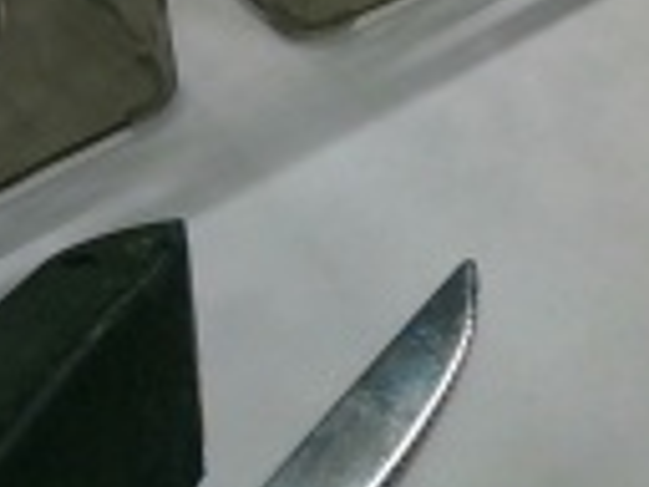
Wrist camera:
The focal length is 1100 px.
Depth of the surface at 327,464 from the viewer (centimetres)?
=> It's about 17.4 cm away.
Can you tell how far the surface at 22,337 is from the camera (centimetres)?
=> It's 8.2 cm away.
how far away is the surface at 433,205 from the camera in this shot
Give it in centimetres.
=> Roughly 20.8 cm from the viewpoint.
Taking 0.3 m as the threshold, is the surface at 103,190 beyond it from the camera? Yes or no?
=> no
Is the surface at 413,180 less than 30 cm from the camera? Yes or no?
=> yes
